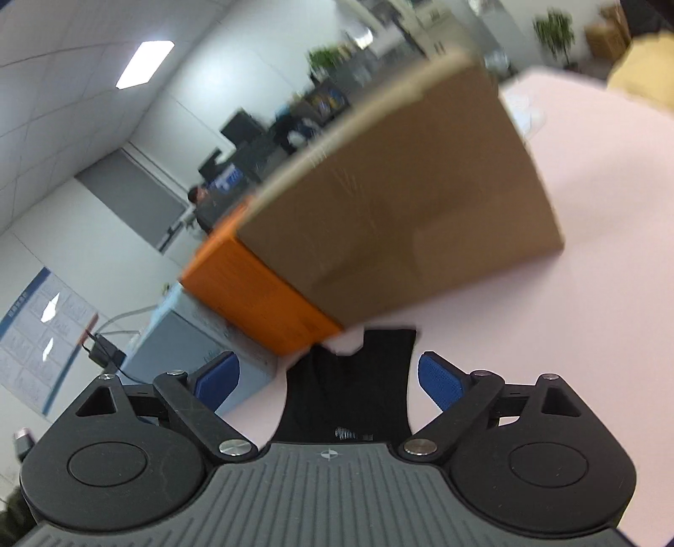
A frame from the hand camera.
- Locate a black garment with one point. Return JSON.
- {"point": [350, 391]}
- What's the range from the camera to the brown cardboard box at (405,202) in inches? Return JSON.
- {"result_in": 14.7}
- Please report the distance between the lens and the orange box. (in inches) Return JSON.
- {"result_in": 22.8}
